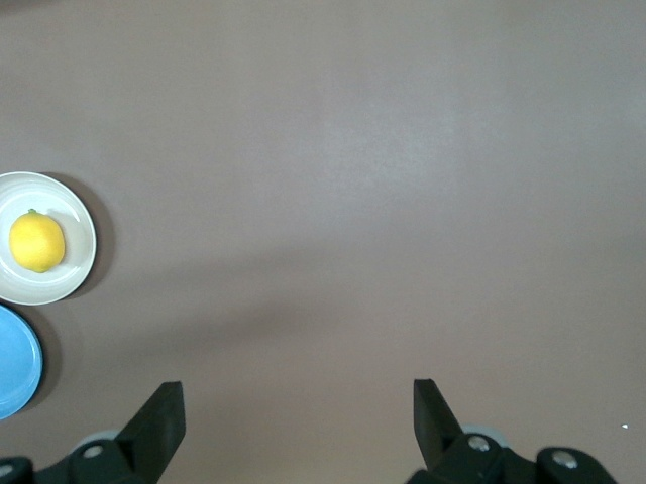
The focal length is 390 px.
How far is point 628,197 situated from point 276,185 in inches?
21.53

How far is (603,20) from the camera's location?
1.879 feet

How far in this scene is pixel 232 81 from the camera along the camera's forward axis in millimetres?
576

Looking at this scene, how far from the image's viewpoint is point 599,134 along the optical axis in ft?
1.939

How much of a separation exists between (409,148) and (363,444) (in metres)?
0.482

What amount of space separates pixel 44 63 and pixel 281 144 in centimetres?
36.6

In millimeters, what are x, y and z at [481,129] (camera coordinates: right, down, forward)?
(237, -173, 588)

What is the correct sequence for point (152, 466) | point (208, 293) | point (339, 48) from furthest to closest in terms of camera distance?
point (208, 293) → point (339, 48) → point (152, 466)

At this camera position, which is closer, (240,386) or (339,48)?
(339,48)

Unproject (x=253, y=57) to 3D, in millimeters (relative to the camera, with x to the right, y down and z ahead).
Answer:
(-105, -274, 572)

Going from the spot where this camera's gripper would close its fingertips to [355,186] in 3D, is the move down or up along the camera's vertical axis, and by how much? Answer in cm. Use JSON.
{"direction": "up", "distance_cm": 14.7}

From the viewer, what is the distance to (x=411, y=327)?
621mm

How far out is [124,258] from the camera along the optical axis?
0.603 metres

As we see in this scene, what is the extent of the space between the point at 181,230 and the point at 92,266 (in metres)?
0.151

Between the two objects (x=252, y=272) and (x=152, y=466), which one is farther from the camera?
(x=252, y=272)

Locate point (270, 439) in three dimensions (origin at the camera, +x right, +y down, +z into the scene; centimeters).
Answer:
(-9.1, 32.1, 63.8)

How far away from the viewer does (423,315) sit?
24.36 inches

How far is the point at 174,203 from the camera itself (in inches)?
23.42

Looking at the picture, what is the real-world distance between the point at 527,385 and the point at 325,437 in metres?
0.341

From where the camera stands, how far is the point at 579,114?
1.927 feet

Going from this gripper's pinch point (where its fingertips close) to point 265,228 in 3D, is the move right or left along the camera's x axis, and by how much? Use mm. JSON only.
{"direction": "left", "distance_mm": 80}

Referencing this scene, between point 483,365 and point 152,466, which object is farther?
point 483,365

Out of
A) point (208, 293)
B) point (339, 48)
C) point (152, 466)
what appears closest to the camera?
point (152, 466)

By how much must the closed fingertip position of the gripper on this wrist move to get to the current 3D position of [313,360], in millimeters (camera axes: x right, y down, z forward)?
(-8, 127, 461)

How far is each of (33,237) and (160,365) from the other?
0.263 metres

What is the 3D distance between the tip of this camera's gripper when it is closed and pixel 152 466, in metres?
0.061

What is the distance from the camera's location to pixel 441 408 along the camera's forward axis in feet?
0.407
